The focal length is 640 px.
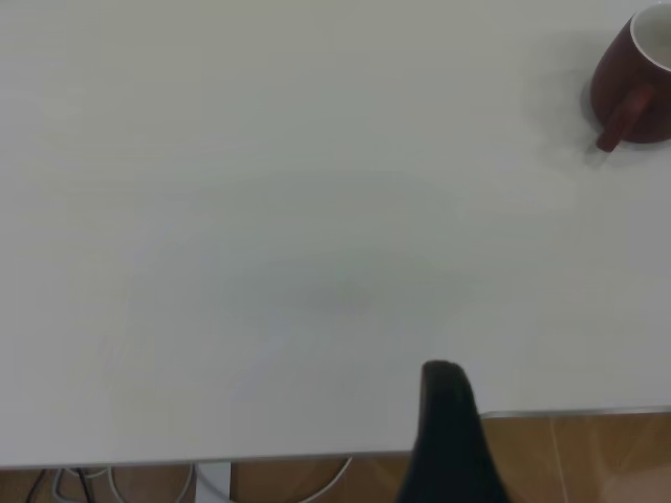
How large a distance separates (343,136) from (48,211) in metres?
0.249

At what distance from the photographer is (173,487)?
3.695ft

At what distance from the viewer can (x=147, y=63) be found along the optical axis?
58.6 cm

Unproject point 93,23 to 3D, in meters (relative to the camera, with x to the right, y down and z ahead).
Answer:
(-0.232, -0.220, 0.604)

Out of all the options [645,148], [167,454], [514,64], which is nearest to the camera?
[167,454]

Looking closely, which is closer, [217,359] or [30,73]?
[217,359]

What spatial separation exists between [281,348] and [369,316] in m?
0.070

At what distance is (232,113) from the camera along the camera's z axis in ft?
1.849

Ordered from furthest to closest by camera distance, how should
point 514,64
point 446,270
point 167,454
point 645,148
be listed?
point 514,64 > point 645,148 > point 446,270 > point 167,454

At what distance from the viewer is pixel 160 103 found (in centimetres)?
56.7

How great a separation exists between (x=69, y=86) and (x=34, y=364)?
252 mm

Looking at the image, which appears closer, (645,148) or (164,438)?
(164,438)

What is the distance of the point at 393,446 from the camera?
0.096 m

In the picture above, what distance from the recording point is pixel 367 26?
0.607 meters

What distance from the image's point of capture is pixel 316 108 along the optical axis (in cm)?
56.7

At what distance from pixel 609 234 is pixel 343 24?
1.005 ft

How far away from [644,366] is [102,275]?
1.350ft

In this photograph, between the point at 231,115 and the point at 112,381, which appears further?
the point at 231,115

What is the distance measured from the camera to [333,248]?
1.673 feet

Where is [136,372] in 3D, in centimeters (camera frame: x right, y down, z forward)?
(-14.9, 8.2, 46.7)

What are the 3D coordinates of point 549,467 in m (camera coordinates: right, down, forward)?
(0.367, 0.371, 1.150)

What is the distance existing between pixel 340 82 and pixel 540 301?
0.260 m

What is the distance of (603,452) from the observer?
45.78 inches
